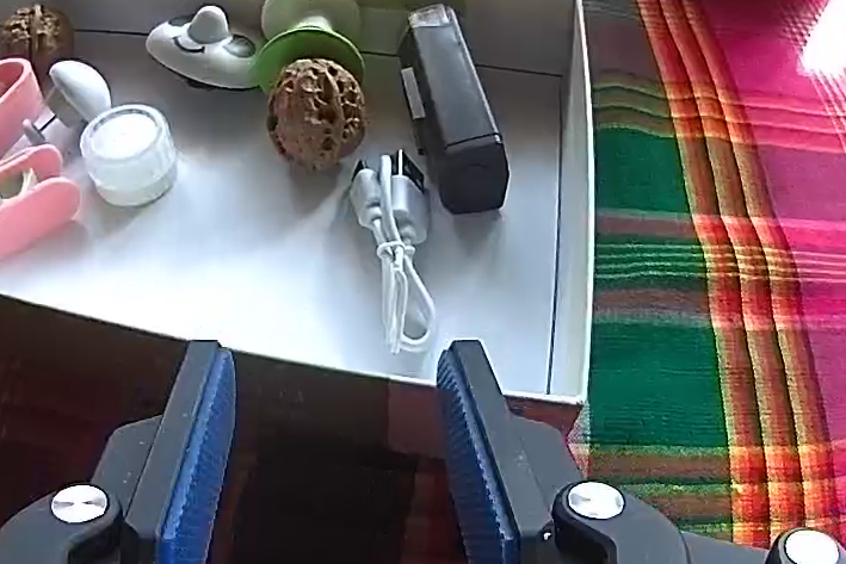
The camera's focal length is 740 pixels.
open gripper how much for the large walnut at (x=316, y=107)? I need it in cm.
About 2.9 centimetres.

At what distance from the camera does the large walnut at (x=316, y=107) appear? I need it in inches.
8.1 inches, roughly.

